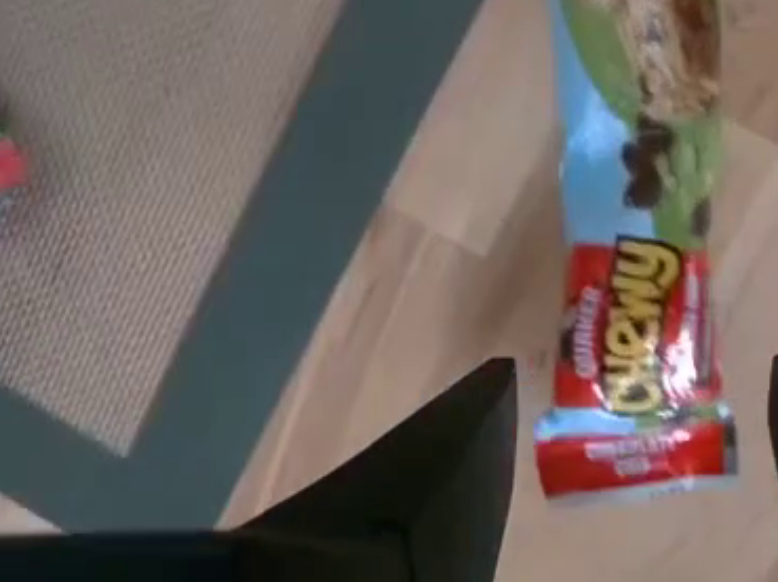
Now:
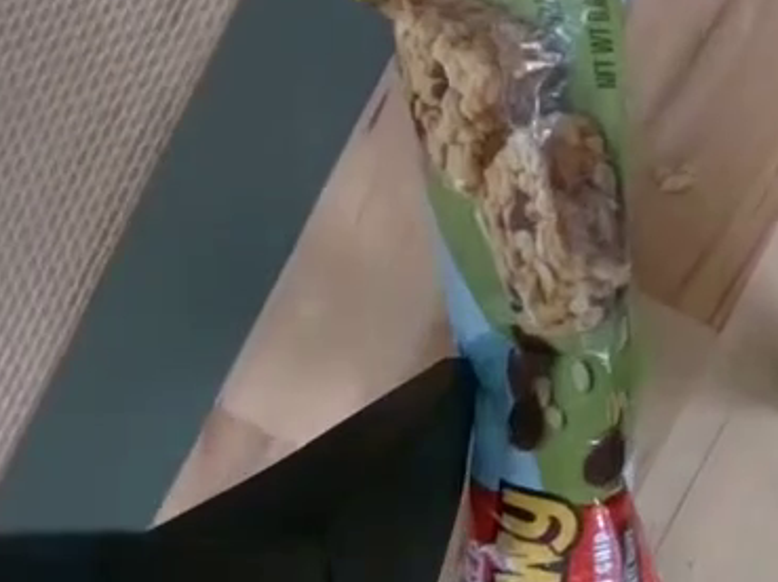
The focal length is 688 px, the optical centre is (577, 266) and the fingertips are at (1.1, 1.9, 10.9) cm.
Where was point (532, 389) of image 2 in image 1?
[651, 162]
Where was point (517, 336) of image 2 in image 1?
[640, 124]
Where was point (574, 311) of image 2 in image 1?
[688, 105]
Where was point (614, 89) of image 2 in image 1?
out of view
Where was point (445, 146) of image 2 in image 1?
out of view
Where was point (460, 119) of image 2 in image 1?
out of view
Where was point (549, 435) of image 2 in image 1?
[664, 196]
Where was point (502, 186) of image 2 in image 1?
[640, 8]
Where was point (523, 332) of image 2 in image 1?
[649, 118]
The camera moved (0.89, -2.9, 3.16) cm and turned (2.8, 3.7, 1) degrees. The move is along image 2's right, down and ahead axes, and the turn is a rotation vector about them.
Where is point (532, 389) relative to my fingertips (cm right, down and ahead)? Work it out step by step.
Same point in image 1: (651, 162)
Lens distortion: small
Corrected for the turn = (651, 162) rotated by (-2.8, -3.7, -1) degrees = (604, 196)
Disparity in y = 196 - 389 = -193 px
Pixels from centre = 196 - 266 = -70 px
Depth = (focal length * move down - pixels from centre * move ahead) / disparity = (688 * (-2.9) - (-70) * 3.16) / (-193) = (-1995.2 - (-221.2)) / (-193) = -1774 / (-193) = 9.2 cm
Right of the camera = (x - centre x) * depth / focal length = (532 - 577) * 9.2 / 688 = -0.6 cm
Down from the camera = (y - centre y) * depth / focal length = (389 - 266) * 9.2 / 688 = 1.6 cm
Offset = (right, down, depth) - fingertips = (-0.6, 1.6, 9.2) - (1.1, 1.9, 10.9) = (-1.7, -0.3, -1.7) cm
Between the fingers? yes
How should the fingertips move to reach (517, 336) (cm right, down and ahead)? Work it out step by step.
Same point in image 1: (640, 124)
Lens distortion: small
Corrected for the turn = (640, 124) rotated by (-2.8, -3.7, -1) degrees = (593, 159)
Disparity in y = 159 - 336 = -177 px
Pixels from centre = 159 - 266 = -107 px
Depth = (focal length * move down - pixels from centre * move ahead) / disparity = (688 * (-2.9) - (-107) * 3.16) / (-177) = (-1995.2 - (-338.12)) / (-177) = -1657.08 / (-177) = 9.4 cm
Right of the camera = (x - centre x) * depth / focal length = (517 - 577) * 9.4 / 688 = -0.8 cm
Down from the camera = (y - centre y) * depth / focal length = (336 - 266) * 9.4 / 688 = 1.0 cm
Offset = (right, down, depth) - fingertips = (-0.8, 1.0, 9.4) - (1.1, 1.9, 10.9) = (-1.9, -0.9, -1.5) cm
Between the fingers? maybe
